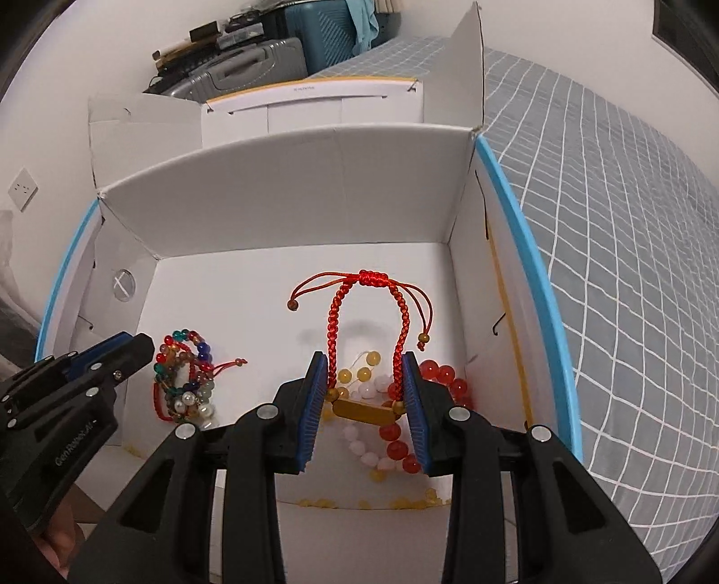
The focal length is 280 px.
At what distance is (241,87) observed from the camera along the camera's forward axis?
19.67 inches

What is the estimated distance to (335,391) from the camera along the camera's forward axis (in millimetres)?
124

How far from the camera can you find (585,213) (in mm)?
282

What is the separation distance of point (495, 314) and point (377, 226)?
13.0 centimetres

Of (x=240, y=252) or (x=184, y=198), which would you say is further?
(x=240, y=252)

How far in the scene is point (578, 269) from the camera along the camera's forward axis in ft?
0.760

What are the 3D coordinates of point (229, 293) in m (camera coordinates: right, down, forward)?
(-0.127, 0.000, 0.235)

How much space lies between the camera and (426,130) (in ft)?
0.490

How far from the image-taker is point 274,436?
2.64 inches

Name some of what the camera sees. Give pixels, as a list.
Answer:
- red cord bracelet [335,315]
- grey checked bed [629,225]

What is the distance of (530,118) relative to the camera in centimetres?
44.2

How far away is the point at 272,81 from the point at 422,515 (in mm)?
893

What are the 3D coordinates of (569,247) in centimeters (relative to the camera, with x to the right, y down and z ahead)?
(22.8, -5.2, 24.8)

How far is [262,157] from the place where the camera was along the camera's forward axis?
165 millimetres

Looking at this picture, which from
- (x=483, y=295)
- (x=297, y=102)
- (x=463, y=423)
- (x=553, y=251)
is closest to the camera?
(x=463, y=423)

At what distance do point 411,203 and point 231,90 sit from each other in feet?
2.056

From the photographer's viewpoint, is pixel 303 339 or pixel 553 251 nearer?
pixel 303 339

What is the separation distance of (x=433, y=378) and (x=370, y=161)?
0.154m
